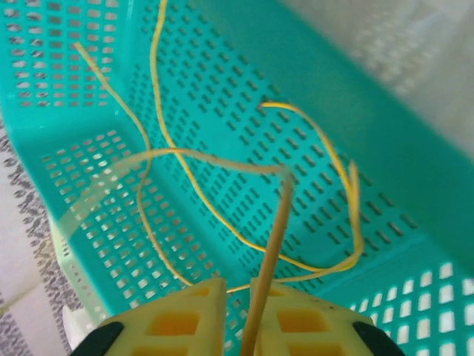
Estimate the straight-line distance from the gripper tips to the teal basket at (415, 223). Report lengths in cm. Digits only.
=> 10.6
